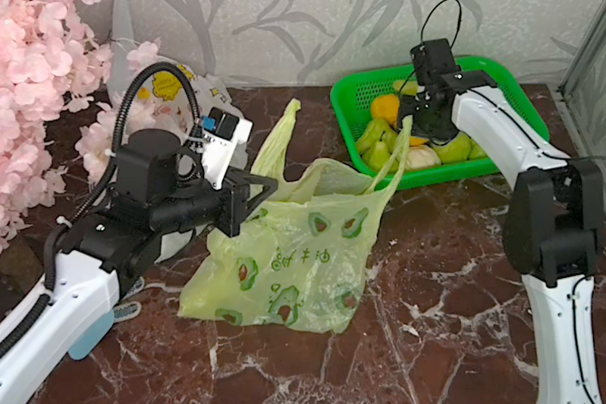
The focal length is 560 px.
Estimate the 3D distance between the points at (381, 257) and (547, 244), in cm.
38.1
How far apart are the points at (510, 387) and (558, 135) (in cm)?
55.0
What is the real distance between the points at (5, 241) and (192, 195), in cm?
27.6
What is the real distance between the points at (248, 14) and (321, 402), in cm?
72.3
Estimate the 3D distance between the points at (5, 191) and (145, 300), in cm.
37.3
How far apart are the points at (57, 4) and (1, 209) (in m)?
0.242
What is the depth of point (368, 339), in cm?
88.3
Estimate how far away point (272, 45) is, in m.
1.192
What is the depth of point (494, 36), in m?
1.182
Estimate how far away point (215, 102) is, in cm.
104.8
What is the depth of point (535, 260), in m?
0.622
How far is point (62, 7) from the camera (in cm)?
58.1
